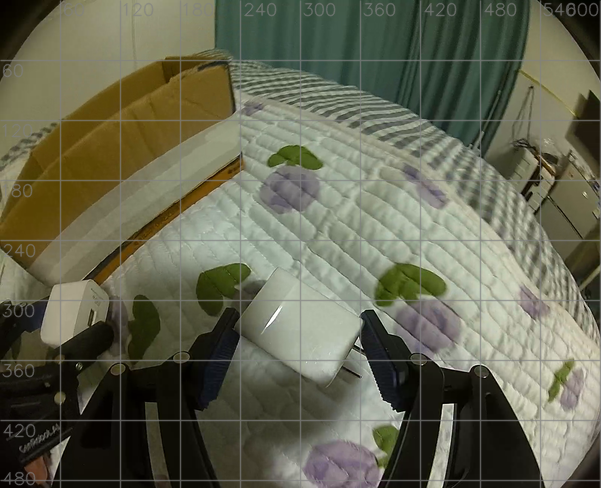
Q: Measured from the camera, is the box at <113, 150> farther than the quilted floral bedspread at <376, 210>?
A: nope
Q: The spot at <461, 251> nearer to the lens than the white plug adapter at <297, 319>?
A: nope
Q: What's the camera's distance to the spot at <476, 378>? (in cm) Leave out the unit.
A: 5.3
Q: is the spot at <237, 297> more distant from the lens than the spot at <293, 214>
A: nope
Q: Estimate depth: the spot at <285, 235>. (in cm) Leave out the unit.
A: 17.3
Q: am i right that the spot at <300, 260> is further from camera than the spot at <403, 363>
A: yep
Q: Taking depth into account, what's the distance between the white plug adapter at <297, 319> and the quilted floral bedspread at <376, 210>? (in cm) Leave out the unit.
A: 9.9
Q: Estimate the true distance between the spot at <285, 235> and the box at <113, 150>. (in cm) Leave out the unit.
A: 13.8
